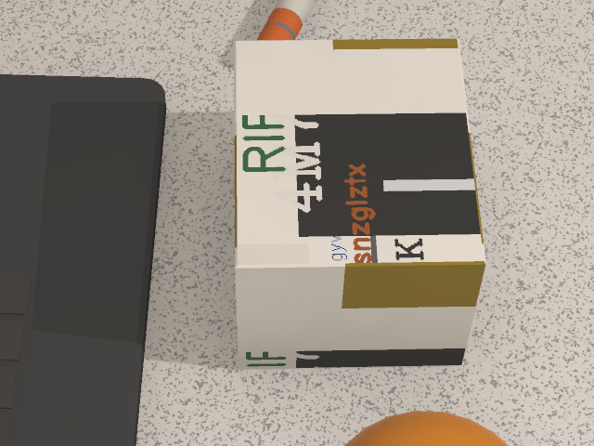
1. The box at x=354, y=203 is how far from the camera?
That's 18.8 inches.
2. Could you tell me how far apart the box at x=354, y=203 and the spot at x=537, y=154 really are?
approx 5.1 inches
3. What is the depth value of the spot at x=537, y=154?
22.8 inches.
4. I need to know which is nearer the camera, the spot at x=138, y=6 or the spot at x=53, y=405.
Looks like the spot at x=53, y=405.
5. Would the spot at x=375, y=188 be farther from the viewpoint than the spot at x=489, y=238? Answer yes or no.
no
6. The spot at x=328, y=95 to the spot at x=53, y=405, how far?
roughly 5.7 inches
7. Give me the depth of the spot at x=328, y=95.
Estimated at 19.8 inches.
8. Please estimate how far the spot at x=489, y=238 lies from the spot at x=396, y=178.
Approximately 3.4 inches.
